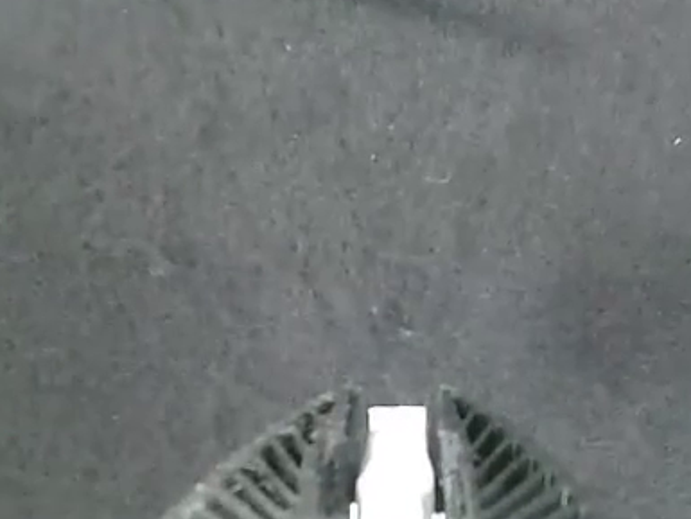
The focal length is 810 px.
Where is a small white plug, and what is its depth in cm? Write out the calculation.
Location: (393, 489)
Endpoints: (354, 500), (438, 500)
Span in pixels = 438 - 354 = 84 px
True span: about 1.2 cm
Depth = focal length * true span / span in pixels = 810 * 1.2 / 84 = 11.6 cm
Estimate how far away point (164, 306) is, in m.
0.185
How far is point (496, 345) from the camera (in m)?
0.181
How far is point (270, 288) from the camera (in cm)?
18.3
